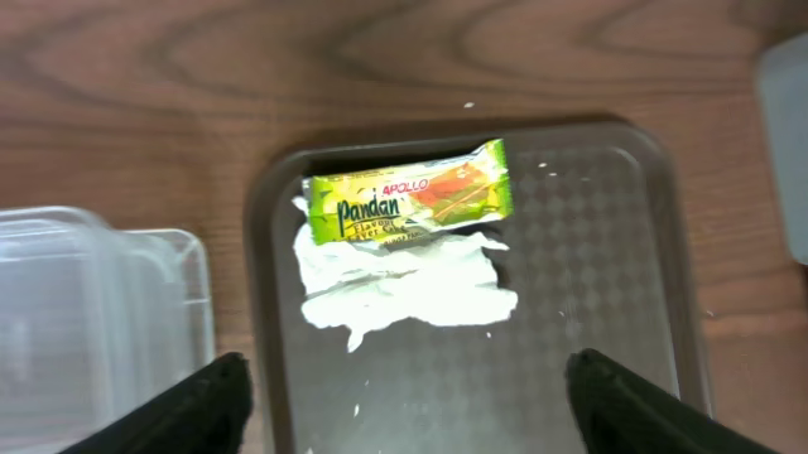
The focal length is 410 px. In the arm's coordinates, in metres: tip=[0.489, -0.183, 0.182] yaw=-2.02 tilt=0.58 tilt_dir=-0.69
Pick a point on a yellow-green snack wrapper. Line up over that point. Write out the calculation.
Yellow-green snack wrapper: pixel (385, 206)
Going straight down, the gripper lands at: (363, 308)
Gap right in the picture ≈ 0.013 m
Gap up in the picture ≈ 0.067 m
Picture right, in the arm's axes = (cos(yaw), sin(yaw)) = (cos(-2.02), sin(-2.02)) = (-0.434, -0.901)
Picture up, in the arm's axes = (-sin(yaw), cos(yaw)) = (0.901, -0.434)
Move = gap right × picture right + gap up × picture up = 0.013 × (-0.434, -0.901) + 0.067 × (0.901, -0.434) = (0.055, -0.041) m
Goal = tip + move = (0.489, -0.183) + (0.055, -0.041) = (0.544, -0.224) m
Length of the move = √(0.055² + (-0.041)²) = 0.069 m
Lined up to begin with (within 0.02 m)? 0.069 ≥ 0.02, so no
